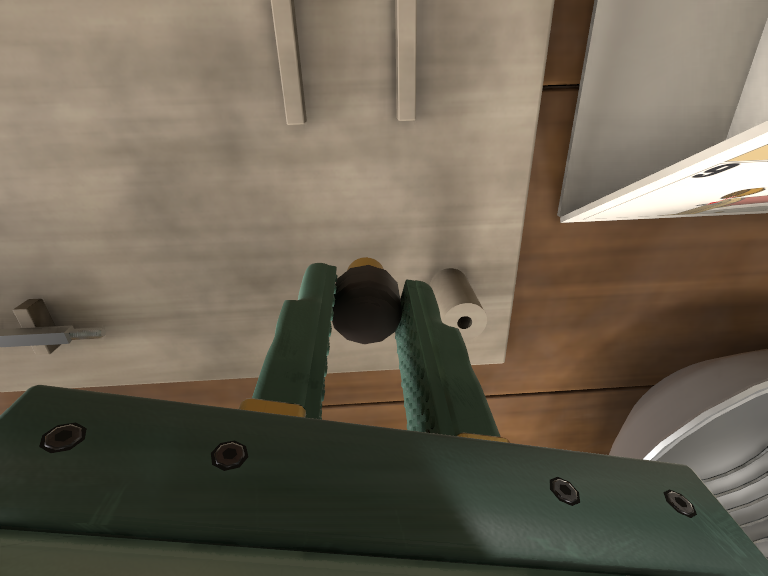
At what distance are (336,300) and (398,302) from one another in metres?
0.021

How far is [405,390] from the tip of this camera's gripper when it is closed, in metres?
0.046

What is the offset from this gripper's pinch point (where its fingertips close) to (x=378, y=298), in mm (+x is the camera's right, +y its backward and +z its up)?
(5, 17, -1)

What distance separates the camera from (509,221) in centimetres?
21.8

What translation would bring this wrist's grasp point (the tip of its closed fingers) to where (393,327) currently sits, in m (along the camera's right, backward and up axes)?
(0.010, 0.010, -0.011)

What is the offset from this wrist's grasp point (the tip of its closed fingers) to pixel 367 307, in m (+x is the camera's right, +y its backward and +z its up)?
(0.001, 0.017, -0.004)

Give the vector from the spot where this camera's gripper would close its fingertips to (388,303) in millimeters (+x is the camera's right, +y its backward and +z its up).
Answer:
(8, 16, -3)

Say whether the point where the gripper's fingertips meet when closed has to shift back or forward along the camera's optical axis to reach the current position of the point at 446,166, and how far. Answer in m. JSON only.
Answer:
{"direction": "forward", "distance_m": 0.050}

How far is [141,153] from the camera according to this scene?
192 mm

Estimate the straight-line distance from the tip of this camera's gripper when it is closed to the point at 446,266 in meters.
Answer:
0.087

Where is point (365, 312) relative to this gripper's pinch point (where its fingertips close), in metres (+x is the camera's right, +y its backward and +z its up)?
(0.000, 0.016, -0.006)

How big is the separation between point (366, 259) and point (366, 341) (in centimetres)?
3.6

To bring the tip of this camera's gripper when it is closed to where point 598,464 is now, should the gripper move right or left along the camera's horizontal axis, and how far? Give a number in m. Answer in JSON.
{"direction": "right", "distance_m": 0.043}

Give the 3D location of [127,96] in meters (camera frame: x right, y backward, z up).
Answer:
(-0.114, -0.180, 0.085)

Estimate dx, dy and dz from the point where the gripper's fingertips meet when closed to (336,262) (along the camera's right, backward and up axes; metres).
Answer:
(-0.020, -0.070, 0.017)

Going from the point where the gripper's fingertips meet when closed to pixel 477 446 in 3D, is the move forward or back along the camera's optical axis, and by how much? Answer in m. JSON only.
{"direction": "back", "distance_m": 0.086}

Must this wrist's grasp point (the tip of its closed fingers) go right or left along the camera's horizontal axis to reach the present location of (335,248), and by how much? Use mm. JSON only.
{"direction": "left", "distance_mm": 20}

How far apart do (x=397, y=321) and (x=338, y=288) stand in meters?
0.024

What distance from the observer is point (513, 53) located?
18.1 cm

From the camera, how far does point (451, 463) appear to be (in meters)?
0.062
